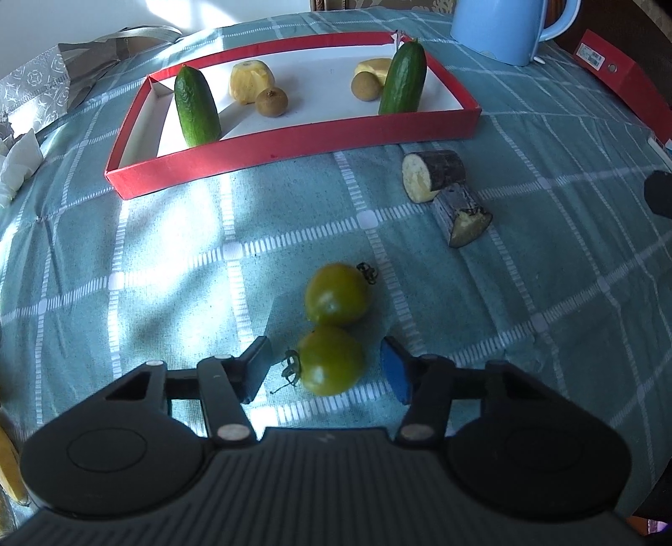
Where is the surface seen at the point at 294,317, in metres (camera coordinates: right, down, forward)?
(-0.018, 0.028, 0.176)

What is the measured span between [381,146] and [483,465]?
238 mm

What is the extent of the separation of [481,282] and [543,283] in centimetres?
5.4

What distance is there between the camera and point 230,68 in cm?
30.1

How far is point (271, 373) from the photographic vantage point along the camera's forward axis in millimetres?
160

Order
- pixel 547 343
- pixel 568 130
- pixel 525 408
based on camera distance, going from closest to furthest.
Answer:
pixel 525 408 < pixel 547 343 < pixel 568 130

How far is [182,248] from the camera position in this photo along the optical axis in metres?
0.197

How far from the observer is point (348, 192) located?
216 mm

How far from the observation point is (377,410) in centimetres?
14.9

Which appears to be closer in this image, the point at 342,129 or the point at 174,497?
the point at 174,497

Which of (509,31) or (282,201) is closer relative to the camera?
(282,201)

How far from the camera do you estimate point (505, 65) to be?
0.355 metres

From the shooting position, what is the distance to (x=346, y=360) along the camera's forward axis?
0.442 ft

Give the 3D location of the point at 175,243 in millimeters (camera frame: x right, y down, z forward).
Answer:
(-104, -16, 199)

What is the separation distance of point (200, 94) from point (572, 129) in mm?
424

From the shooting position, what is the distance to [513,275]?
0.610 feet

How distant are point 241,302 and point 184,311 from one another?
38 mm
